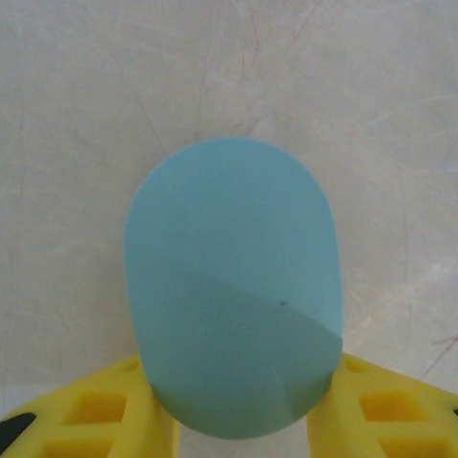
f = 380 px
Operator: Does the light-blue oval charging case have a width larger than 2 cm? Yes or no?
Robot: yes
Operator: How far back from the lens is the light-blue oval charging case?
Robot: 6.8 cm
